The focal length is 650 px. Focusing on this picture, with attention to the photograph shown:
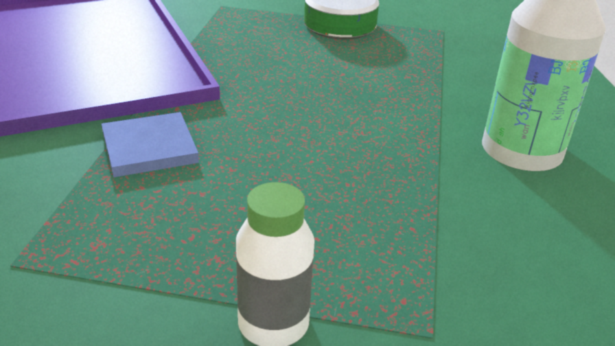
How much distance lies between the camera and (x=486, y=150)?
556 mm

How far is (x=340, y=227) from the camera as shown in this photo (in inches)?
18.33

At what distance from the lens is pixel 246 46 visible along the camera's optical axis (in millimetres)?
707

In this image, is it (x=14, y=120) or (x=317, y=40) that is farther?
(x=317, y=40)

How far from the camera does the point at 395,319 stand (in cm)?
39.7

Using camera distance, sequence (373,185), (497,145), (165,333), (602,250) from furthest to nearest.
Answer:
(497,145), (373,185), (602,250), (165,333)

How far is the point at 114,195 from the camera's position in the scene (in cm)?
48.4

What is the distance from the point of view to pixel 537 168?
1.758 ft

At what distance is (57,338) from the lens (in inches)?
14.77

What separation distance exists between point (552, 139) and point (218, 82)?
312 mm

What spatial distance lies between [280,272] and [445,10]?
577 mm

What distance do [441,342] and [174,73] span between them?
38.7cm

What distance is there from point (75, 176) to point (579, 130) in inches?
17.29

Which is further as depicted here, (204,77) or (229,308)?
(204,77)

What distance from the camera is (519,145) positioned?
0.527 meters

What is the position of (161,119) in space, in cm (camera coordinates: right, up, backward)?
(-12.5, 4.5, -55.7)

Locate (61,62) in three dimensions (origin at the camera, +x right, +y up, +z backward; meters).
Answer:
(-0.245, 0.110, -0.650)
